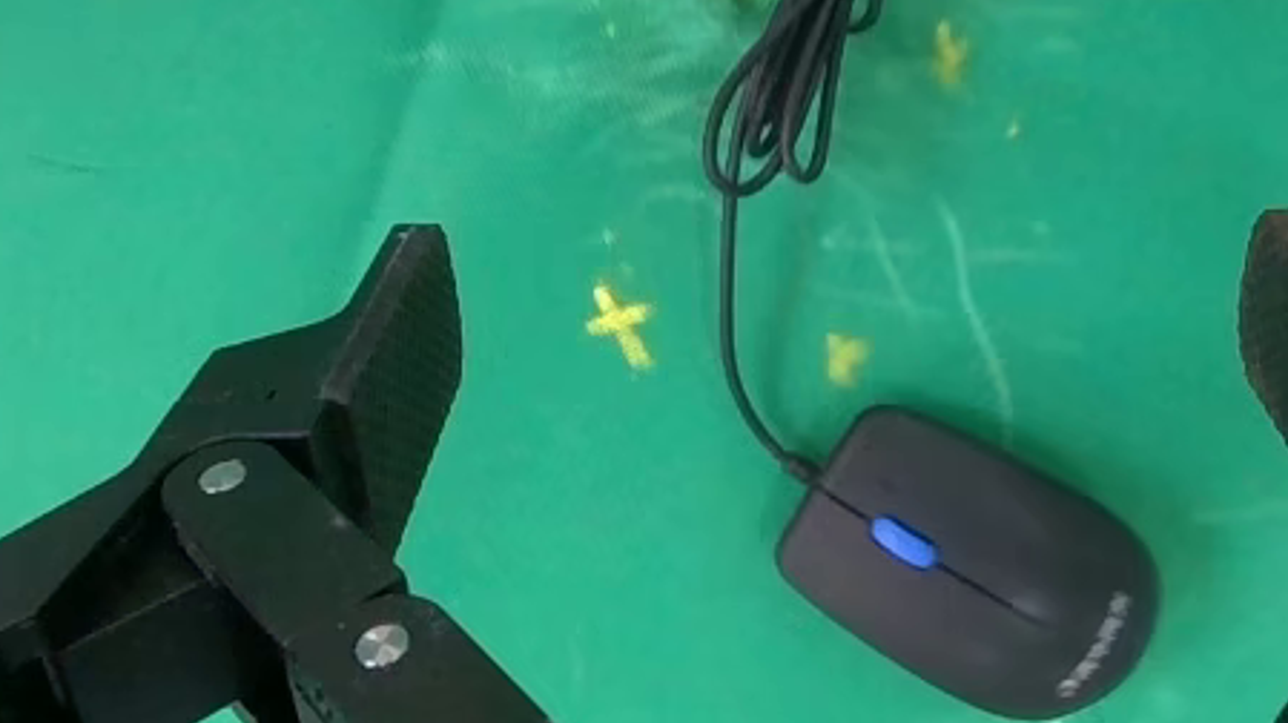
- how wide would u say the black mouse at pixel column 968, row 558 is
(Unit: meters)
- roughly 0.057m
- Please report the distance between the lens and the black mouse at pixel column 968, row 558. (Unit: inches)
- roughly 11.4in
